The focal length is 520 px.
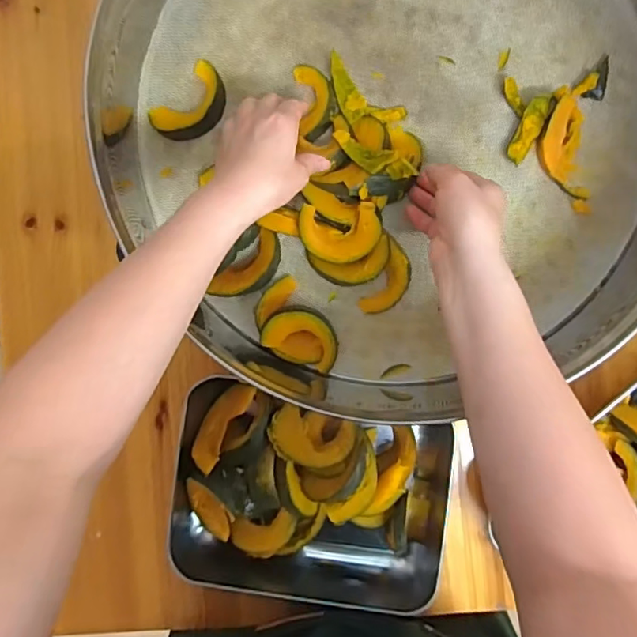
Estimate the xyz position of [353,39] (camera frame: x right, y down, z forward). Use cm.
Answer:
(3.5, -27.5, 46.7)

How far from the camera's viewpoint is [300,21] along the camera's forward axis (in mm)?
468

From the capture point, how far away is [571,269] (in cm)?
48.9

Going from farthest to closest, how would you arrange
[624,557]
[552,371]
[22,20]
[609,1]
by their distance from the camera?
[22,20] → [609,1] → [552,371] → [624,557]

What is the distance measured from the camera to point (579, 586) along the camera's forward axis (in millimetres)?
295

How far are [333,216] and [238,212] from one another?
0.443ft

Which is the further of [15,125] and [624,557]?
[15,125]

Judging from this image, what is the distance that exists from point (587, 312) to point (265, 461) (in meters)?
0.338

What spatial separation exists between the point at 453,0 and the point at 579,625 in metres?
0.488

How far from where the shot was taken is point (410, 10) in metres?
0.456

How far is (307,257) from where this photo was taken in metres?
0.511

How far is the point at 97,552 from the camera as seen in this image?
1.966 feet

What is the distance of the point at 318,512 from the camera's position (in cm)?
55.8

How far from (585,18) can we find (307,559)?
60.5 centimetres

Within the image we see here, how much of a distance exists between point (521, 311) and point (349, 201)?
0.673 feet

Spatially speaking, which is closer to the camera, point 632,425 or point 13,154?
point 632,425

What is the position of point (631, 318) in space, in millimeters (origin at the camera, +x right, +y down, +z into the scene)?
(249, -3, 405)

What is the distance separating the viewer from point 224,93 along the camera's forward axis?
1.592ft

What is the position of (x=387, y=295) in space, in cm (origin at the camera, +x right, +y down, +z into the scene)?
(6.9, -2.7, 50.6)

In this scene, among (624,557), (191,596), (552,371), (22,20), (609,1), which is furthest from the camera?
(191,596)

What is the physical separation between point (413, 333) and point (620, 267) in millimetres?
206

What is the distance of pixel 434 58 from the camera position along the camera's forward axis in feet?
1.519

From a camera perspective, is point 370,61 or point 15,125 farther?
point 15,125
